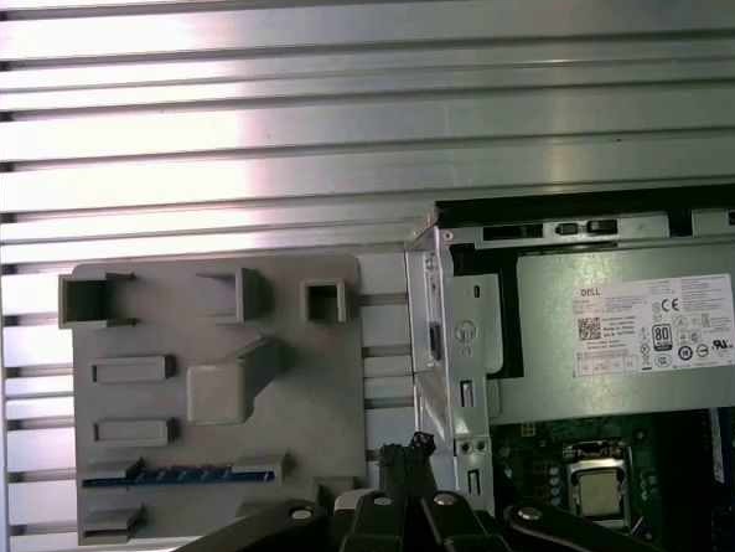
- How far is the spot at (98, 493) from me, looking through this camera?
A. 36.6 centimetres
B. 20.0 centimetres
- A
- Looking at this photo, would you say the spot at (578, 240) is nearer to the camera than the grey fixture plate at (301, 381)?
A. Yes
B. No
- A
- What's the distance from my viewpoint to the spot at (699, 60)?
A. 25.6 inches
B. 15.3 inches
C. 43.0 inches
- B
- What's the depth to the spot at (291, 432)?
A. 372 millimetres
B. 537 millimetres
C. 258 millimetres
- A
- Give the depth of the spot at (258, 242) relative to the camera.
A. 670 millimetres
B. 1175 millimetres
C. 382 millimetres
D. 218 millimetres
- C
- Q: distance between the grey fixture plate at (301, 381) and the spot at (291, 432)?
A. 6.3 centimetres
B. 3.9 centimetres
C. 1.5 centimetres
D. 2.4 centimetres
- B
